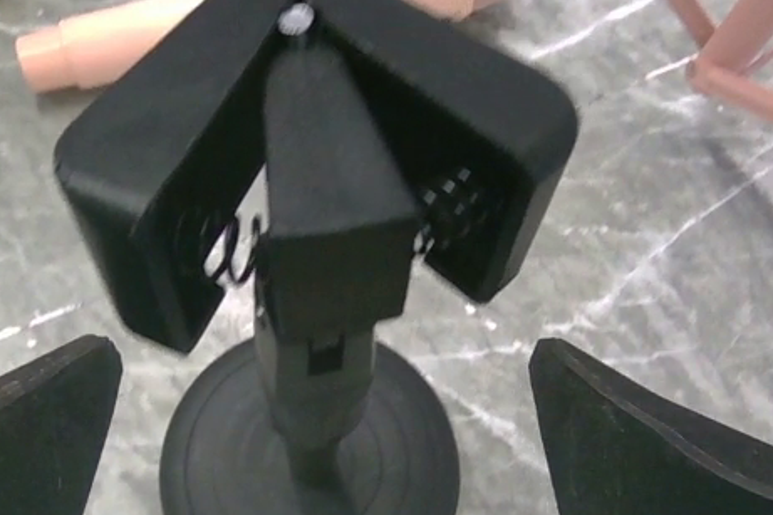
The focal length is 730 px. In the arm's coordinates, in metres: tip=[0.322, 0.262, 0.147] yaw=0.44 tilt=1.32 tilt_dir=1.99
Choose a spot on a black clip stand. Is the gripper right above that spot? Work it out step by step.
Black clip stand: pixel (404, 133)
Going straight down, the gripper lands at: (318, 356)
Gap right in the picture ~ 0.008 m
Gap up in the picture ~ -0.002 m
Picture right, in the arm's axes = (cos(yaw), sin(yaw)) = (cos(0.44), sin(0.44)) = (0.905, 0.426)
Picture up, in the arm's axes = (-sin(yaw), cos(yaw)) = (-0.426, 0.905)
Move = gap right * picture right + gap up * picture up = 0.008 * (0.905, 0.426) + (-0.002) * (-0.426, 0.905) = (0.008, 0.002) m
New position = tip + move = (0.322, 0.262) + (0.008, 0.002) = (0.330, 0.264) m
Distance to move = sqrt(0.008**2 + 0.002**2) = 0.008 m
Lined up (within 0.02 m)? 0.008 < 0.02, so yes
